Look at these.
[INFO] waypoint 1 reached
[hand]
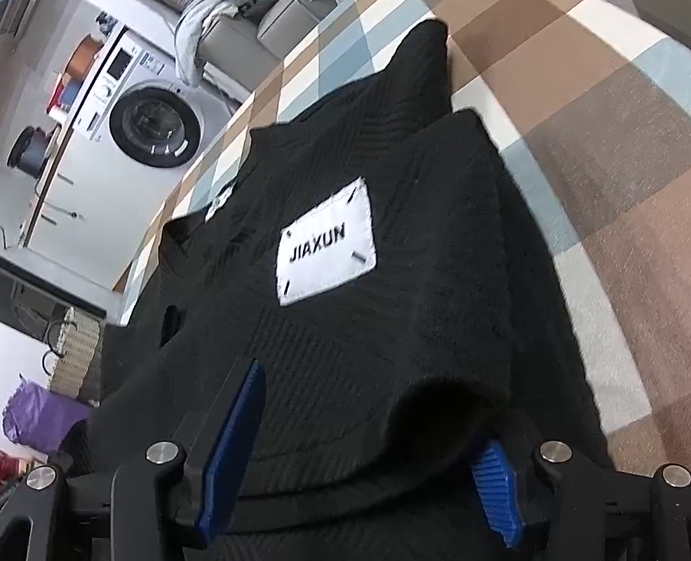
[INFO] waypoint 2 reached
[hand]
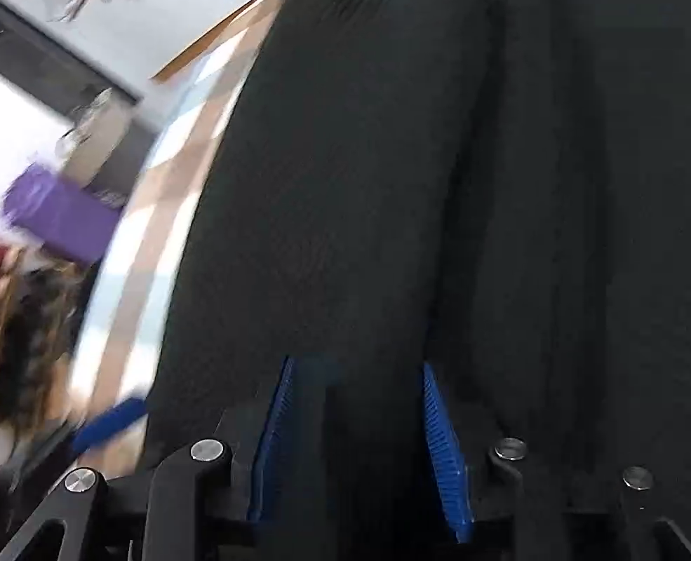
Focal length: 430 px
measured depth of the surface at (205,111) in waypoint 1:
2.198 m
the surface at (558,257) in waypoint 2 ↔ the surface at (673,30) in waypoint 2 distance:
0.133 m
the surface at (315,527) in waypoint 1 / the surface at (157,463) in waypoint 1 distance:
0.099 m
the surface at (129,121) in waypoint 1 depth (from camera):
2.165 m
